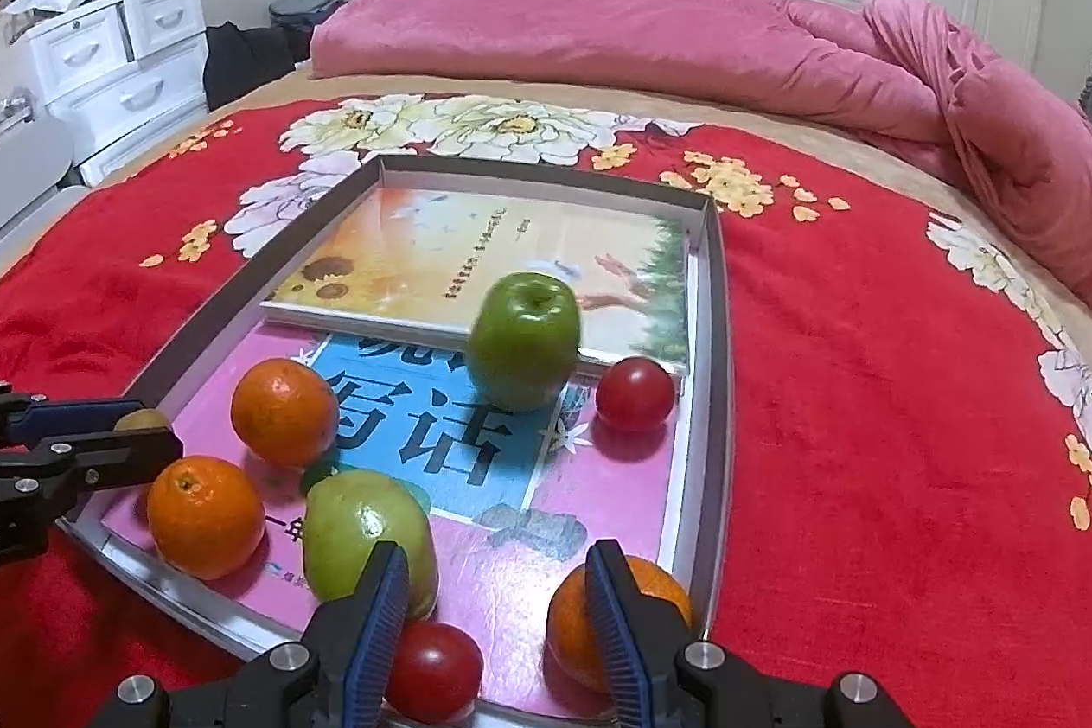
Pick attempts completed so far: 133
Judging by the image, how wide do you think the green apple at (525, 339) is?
1.4 inches
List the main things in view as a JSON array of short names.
["green apple", "yellow-green fruit", "oranges", "small round red fruits", "books", "shallow box", "red floral bedspread", "pink blanket", "white drawers", "gripper fingers"]
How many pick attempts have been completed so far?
133 pick attempts
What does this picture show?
Black and blue gripper fingers reach toward a shallow box on a bed, which holds books with oranges, green fruits and small red fruits on top.
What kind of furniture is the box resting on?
A bed
